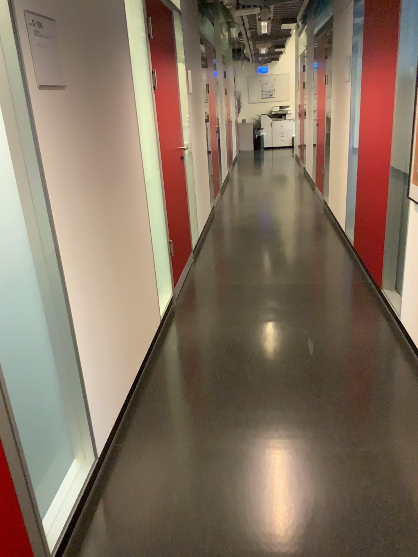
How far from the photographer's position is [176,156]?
380 cm

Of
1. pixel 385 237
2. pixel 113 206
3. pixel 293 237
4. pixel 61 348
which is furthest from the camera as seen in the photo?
pixel 293 237

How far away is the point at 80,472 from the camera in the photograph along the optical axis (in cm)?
182

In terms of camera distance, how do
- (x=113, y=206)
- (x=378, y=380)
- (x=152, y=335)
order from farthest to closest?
(x=152, y=335)
(x=378, y=380)
(x=113, y=206)

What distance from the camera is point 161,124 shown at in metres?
3.33

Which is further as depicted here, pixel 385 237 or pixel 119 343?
pixel 385 237

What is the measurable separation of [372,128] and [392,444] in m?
2.34

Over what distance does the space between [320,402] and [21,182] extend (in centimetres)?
166

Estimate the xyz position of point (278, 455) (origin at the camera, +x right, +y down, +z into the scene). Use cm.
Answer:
(30, 76, 194)

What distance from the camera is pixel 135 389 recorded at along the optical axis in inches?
94.9

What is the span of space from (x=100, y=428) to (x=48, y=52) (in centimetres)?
146

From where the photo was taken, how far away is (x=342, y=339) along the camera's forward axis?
2834 mm

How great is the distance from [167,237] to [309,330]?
4.26 feet

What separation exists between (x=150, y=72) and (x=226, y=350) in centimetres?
182

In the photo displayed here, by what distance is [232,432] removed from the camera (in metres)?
2.10

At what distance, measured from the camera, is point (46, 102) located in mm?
1499

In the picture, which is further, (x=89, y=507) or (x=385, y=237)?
(x=385, y=237)

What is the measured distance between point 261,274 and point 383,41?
1.96 m

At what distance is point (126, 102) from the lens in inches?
93.8

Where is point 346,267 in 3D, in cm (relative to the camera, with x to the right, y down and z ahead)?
(118, -4, 396)

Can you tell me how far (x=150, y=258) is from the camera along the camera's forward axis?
2.80 metres

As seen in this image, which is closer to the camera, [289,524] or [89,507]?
[289,524]

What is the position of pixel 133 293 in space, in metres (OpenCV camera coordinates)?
(-0.39, 0.11, 2.40)
